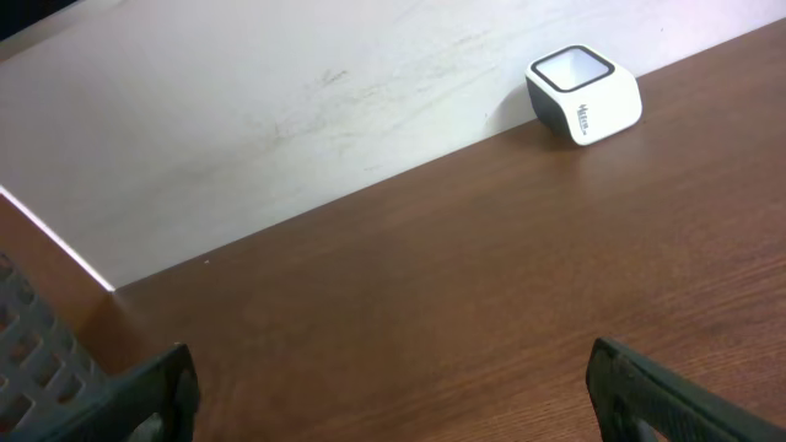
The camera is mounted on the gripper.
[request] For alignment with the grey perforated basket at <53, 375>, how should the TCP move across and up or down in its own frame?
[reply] It's 261 mm left and 167 mm down in the gripper's frame.
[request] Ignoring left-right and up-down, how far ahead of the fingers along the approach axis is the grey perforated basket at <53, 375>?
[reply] 149 mm.
